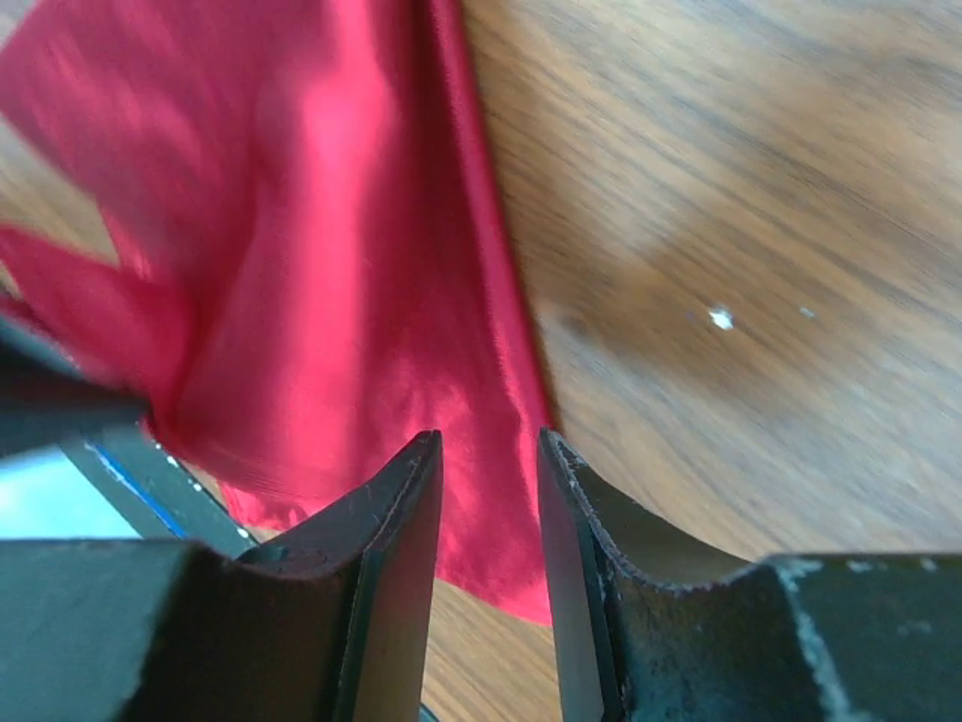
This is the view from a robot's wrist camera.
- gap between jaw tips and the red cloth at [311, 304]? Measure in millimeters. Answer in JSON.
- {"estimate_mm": 113}
